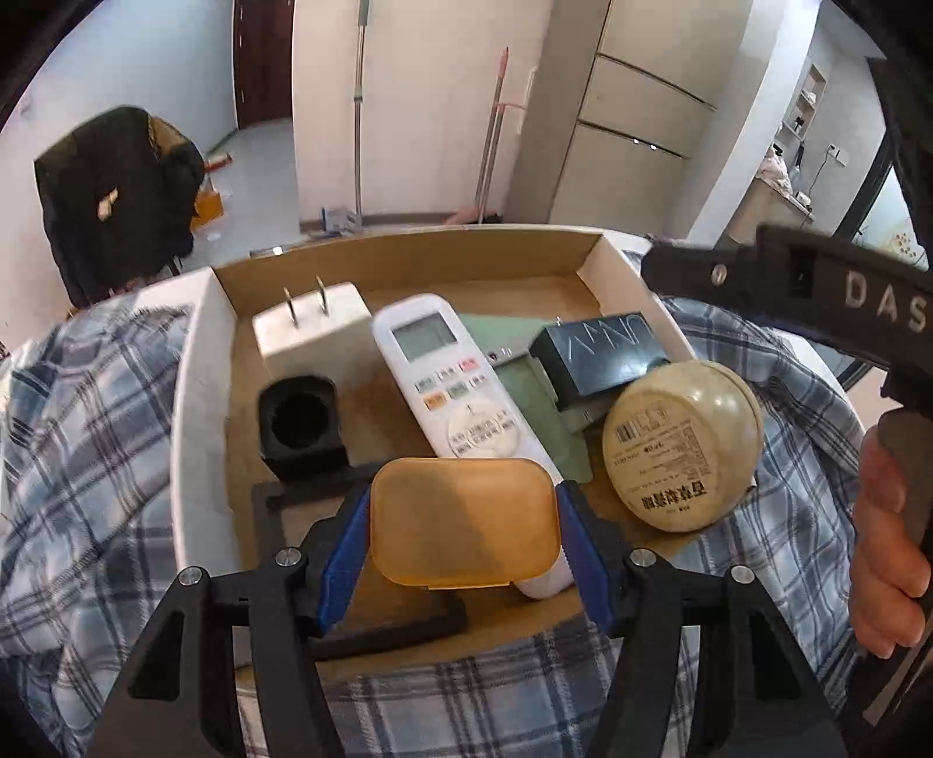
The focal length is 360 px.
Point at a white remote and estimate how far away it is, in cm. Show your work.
Location: (465, 411)
Opposite edges: (422, 427), (497, 378)
Span in pixels = √((497 − 422)² + (427 − 378)²) = 90 px
Real span ≈ 3.8 cm
Distance from the camera = focal length × real span / span in pixels = 360 × 3.8 / 90 = 15.2 cm
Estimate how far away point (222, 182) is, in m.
1.717
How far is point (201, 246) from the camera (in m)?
1.312
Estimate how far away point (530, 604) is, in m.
0.121
